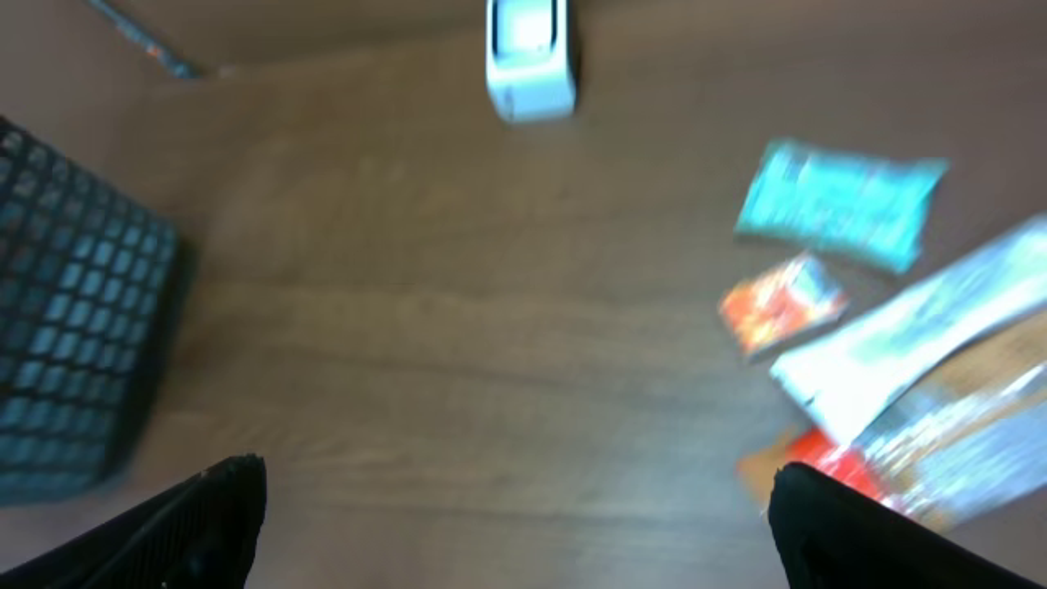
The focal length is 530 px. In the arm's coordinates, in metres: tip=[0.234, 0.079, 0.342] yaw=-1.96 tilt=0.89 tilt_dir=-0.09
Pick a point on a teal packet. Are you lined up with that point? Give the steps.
Teal packet: pixel (838, 202)
Where the gripper would land if lowered vertically: (678, 512)
Error right in the picture: about 0.147 m
Error up in the picture: about 0.226 m
Picture right, in the arm's axes = (cos(yaw), sin(yaw)) = (cos(-1.96), sin(-1.96)) = (-0.379, -0.925)
Picture up, in the arm's axes = (-sin(yaw), cos(yaw)) = (0.925, -0.379)
Move = error right * picture right + error up * picture up = 0.147 * (-0.379, -0.925) + 0.226 * (0.925, -0.379) = (0.153, -0.222) m
Target = tip + move = (0.234, 0.079) + (0.153, -0.222) = (0.387, -0.143) m
Length of the move = sqrt(0.153^2 + (-0.222)^2) = 0.270 m
Lined up (within 0.02 m)? 0.270 >= 0.02, so no
